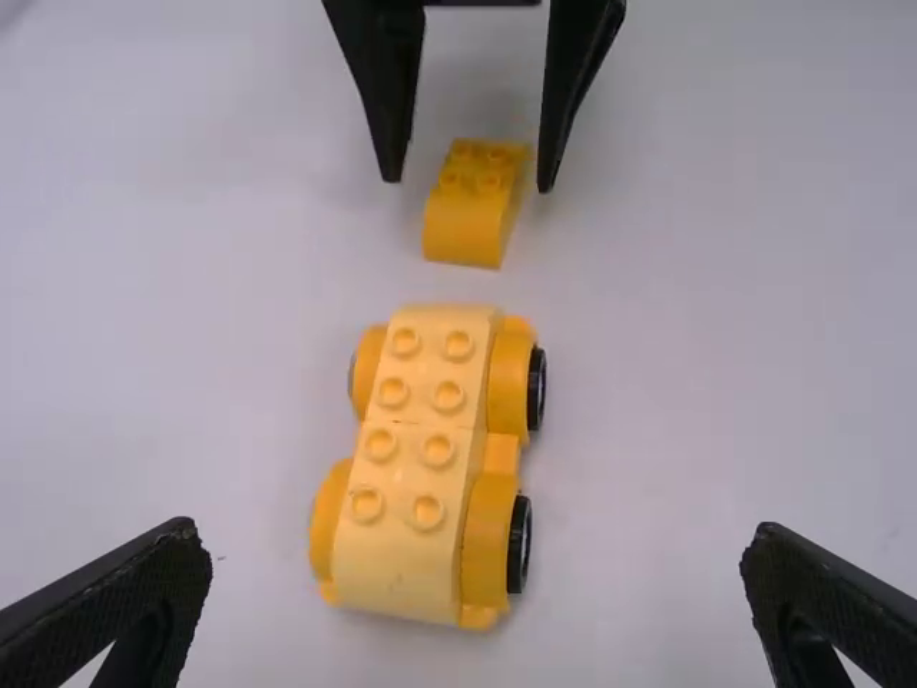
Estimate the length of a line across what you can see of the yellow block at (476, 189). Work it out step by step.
Actual span ≈ 5.3 cm
Edges: (460, 264), (487, 142)
Apparent span = sqrt((487 - 460)^2 + (264 - 142)^2) = 125 px
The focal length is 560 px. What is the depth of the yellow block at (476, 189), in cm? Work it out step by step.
Depth = focal length * actual span / apparent span = 560 * 5.3 / 125 = 23.7 cm
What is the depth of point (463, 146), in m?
0.23
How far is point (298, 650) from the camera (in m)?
0.17
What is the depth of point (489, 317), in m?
0.17
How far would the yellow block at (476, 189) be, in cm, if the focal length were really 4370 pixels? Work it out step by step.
Depth = focal length * actual span / apparent span = 4370 * 5.3 / 125 = 185.3 cm
